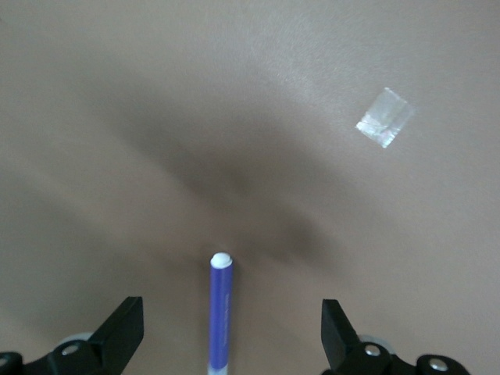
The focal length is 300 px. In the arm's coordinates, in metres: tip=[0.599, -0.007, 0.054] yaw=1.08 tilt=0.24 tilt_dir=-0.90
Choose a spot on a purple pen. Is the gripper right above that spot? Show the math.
Purple pen: at (220, 313)
Going straight down, the gripper lands at: (245, 252)
Gap right in the image ~ -0.020 m
Gap up in the image ~ -0.048 m
Image right, in the arm's axes = (cos(yaw), sin(yaw)) = (cos(1.08), sin(1.08)) = (0.471, 0.882)
Image up, in the arm's axes = (-sin(yaw), cos(yaw)) = (-0.882, 0.471)
Move = gap right * image right + gap up * image up = -0.020 * (0.471, 0.882) + (-0.048) * (-0.882, 0.471) = (0.033, -0.040) m
Goal = tip + move = (0.599, -0.007) + (0.033, -0.040) = (0.632, -0.047) m
Distance to move = sqrt(0.033**2 + (-0.040)**2) = 0.052 m
Lined up (within 0.02 m)? 0.052 >= 0.02, so no
